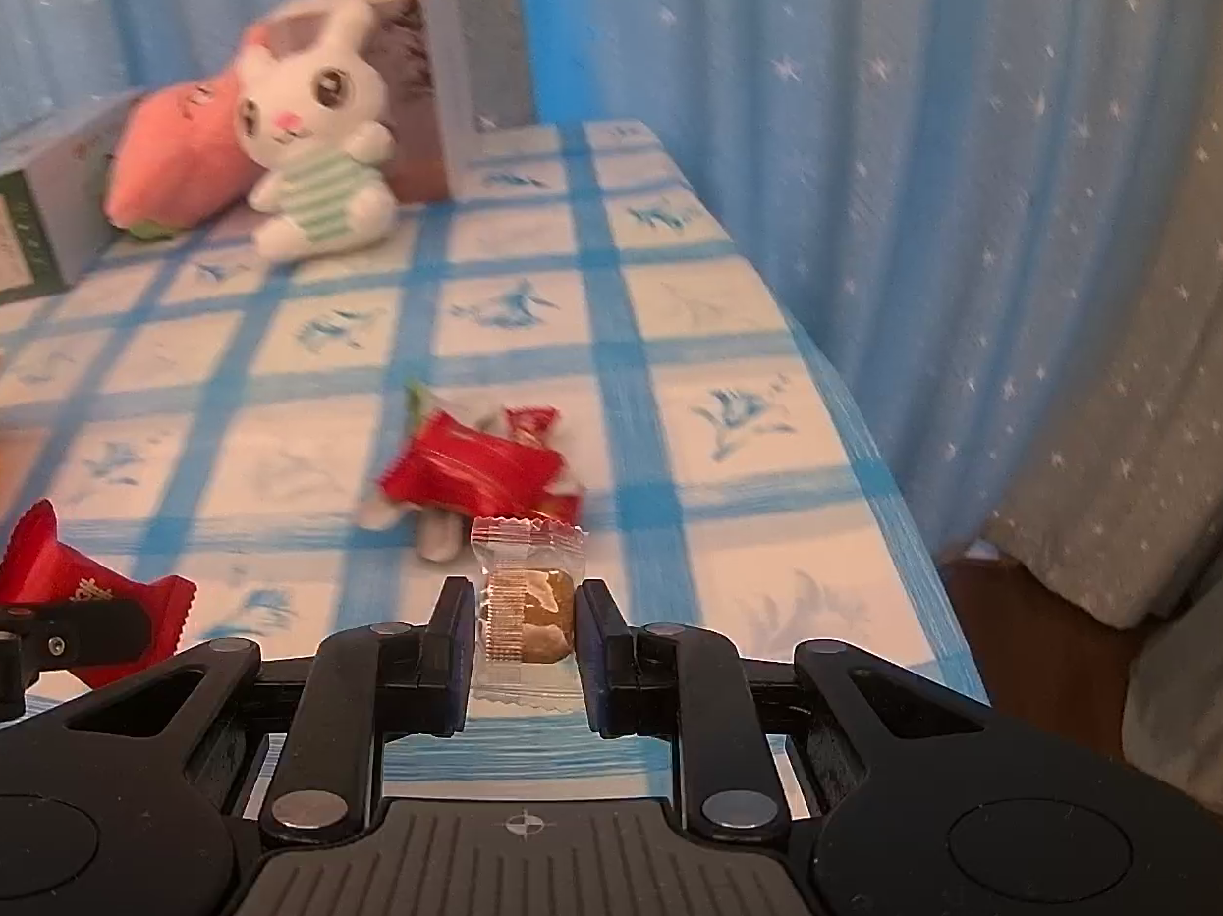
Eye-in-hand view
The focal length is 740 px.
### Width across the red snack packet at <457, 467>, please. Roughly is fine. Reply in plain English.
To fit around the red snack packet at <457, 467>, the fingers should spread 36 mm.

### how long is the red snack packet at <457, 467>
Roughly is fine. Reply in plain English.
Measured end to end, the red snack packet at <457, 467> is approximately 63 mm.

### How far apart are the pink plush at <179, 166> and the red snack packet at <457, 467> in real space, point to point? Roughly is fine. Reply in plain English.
Between the pink plush at <179, 166> and the red snack packet at <457, 467>, the distance is 453 mm.

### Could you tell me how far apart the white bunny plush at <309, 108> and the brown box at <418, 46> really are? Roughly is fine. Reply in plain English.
The vector from the white bunny plush at <309, 108> to the brown box at <418, 46> has a length of 106 mm.

